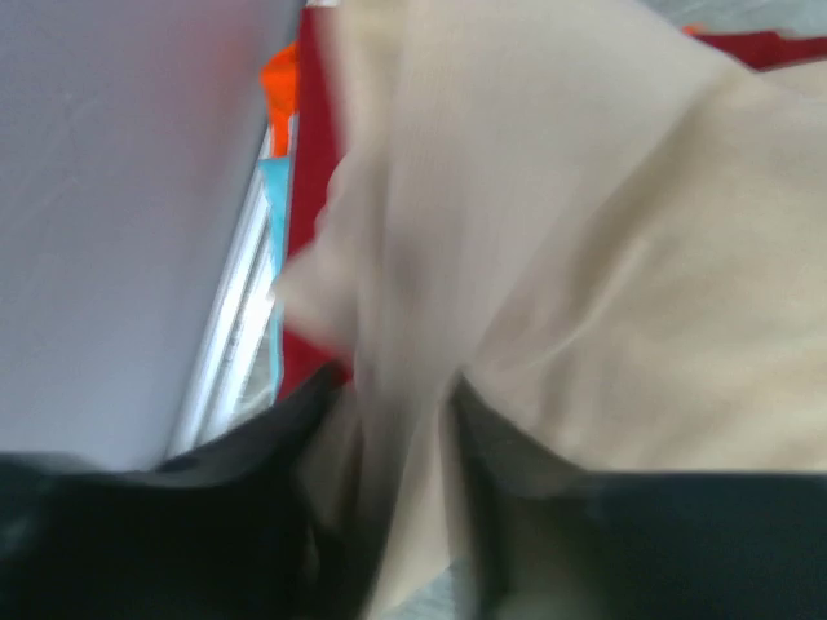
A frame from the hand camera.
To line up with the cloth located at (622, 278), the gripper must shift right.
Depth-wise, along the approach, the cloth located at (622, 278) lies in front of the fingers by 45 millimeters.
